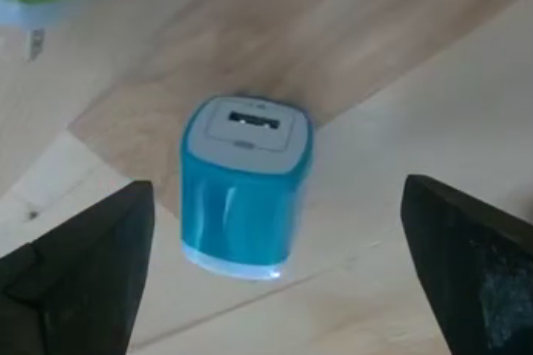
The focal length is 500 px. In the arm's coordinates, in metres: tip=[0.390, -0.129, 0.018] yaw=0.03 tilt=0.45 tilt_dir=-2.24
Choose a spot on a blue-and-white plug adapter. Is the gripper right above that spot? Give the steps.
Blue-and-white plug adapter: at (246, 153)
Where the gripper would land: (284, 201)
Gap right in the image ≈ -0.010 m
Gap up in the image ≈ 0.010 m
Image right, in the arm's axes = (cos(yaw), sin(yaw)) = (cos(0.03), sin(0.03)) = (1.000, 0.030)
Image up, in the arm's axes = (-sin(yaw), cos(yaw)) = (-0.030, 1.000)
Move = gap right × image right + gap up × image up = -0.010 × (1.000, 0.030) + 0.010 × (-0.030, 1.000) = (-0.010, 0.010) m
Goal = tip + move = (0.390, -0.129) + (-0.010, 0.010) = (0.380, -0.119) m
Distance to move = √((-0.010)² + 0.010²) = 0.014 m
Lined up (within 0.02 m)? 0.014 < 0.02, so yes
